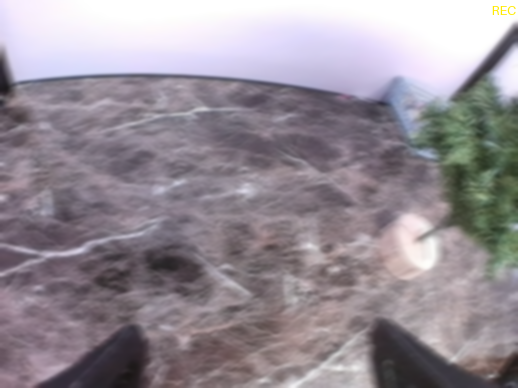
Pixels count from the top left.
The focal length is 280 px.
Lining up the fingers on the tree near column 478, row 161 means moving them twenty centimetres right and four centimetres up.
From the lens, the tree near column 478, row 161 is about nineteen centimetres away.
